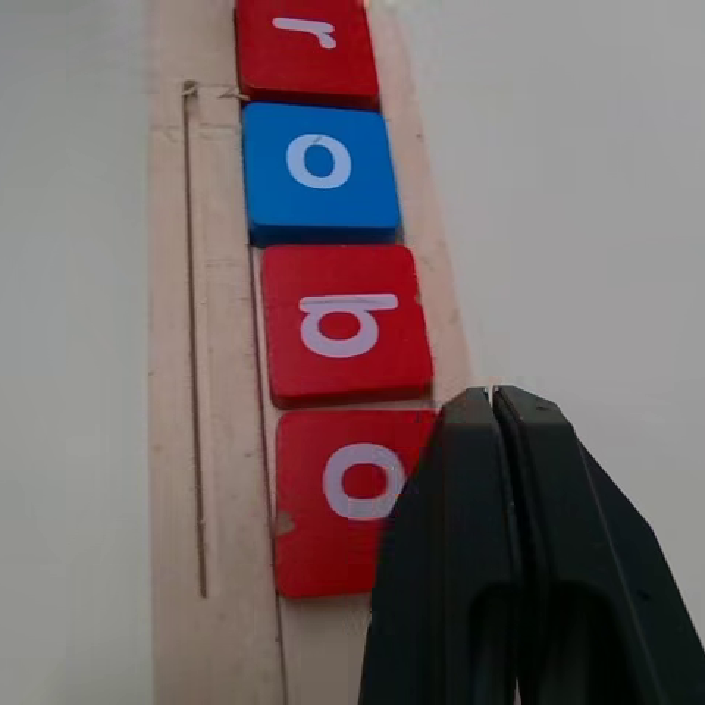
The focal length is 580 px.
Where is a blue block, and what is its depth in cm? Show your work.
Pixel: (319, 168)
Endpoints: (246, 175), (393, 171)
Span in the image = sqrt((393 - 246)^2 + (175 - 171)^2) = 147 px
True span: about 3.2 cm
Distance from the camera = focal length * true span / span in the image = 580 * 3.2 / 147 = 12.6 cm
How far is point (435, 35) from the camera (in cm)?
16.4
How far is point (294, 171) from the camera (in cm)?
12.7
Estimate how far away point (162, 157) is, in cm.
12.6
